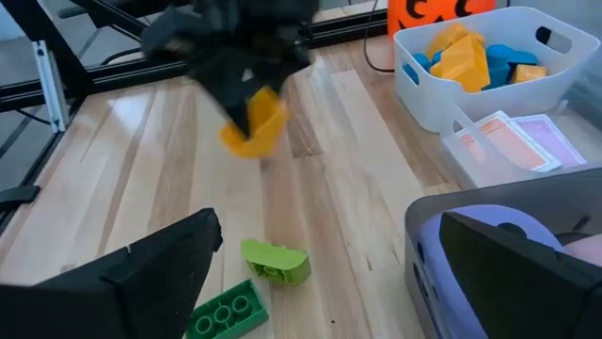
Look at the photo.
| required gripper move to reach the green block near (278,264) | left: 0.030 m, down: 0.110 m, forward: 0.122 m |
